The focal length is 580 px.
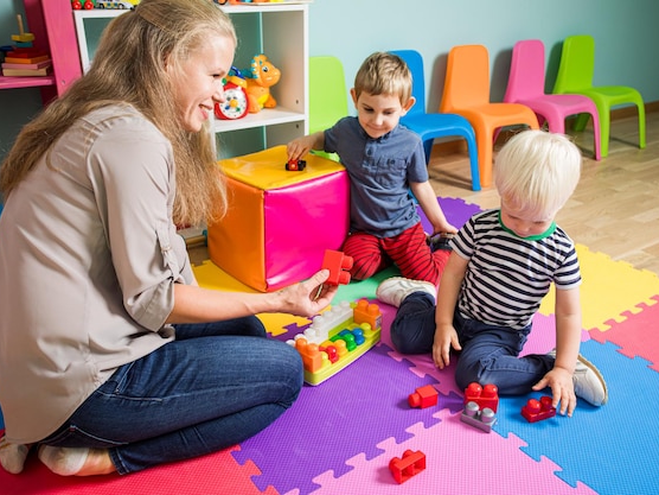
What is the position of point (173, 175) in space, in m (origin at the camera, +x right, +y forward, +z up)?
(-0.28, 1.03, 0.13)

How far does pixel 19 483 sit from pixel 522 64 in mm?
3112

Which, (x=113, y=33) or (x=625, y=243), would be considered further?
(x=625, y=243)

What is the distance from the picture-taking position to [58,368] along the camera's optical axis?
0.98 meters

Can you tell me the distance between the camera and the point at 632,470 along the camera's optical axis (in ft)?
3.90

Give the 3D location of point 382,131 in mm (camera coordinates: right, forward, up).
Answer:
(170, 1877, 374)

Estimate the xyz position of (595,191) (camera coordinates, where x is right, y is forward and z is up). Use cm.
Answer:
(128, 281, 27)

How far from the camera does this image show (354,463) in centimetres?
119

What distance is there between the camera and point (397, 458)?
3.83 ft

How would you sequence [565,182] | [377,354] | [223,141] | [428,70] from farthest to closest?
[428,70]
[223,141]
[377,354]
[565,182]

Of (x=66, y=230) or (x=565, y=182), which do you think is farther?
(x=565, y=182)

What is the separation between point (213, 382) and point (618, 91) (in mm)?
3284

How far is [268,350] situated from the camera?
1.22 metres

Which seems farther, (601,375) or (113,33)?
(601,375)

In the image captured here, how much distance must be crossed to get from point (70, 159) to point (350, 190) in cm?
115

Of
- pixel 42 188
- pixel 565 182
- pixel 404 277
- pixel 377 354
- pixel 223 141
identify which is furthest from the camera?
pixel 223 141

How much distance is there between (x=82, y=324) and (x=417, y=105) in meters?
2.28

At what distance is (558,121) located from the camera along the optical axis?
316 centimetres

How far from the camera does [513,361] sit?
139 cm

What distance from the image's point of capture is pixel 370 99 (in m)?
1.83

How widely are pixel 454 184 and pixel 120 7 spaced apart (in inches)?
67.0

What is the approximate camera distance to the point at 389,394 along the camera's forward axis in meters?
1.39

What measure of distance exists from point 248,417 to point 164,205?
1.58ft
